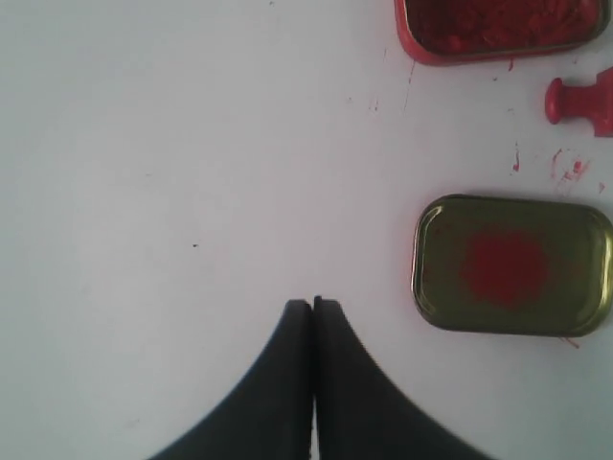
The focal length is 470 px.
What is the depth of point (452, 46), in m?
0.29
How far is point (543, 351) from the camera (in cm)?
31.5
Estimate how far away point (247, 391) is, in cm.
7.6
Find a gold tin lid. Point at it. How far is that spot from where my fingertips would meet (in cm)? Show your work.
Where the fingertips would meet: pixel (311, 334), depth ~ 12.0 cm
Gold tin lid: pixel (503, 265), depth ~ 31.1 cm
Forward = object depth - fingertip depth = 31.1 - 12.0 = 19.1 cm
Right of the fingertips ~ 12.8 cm
Down from the fingertips ~ 0.6 cm
Straight-line distance = sqrt(forward**2 + right**2 + down**2) = sqrt(19.1**2 + 12.8**2 + 0.6**2) = 23.0 cm
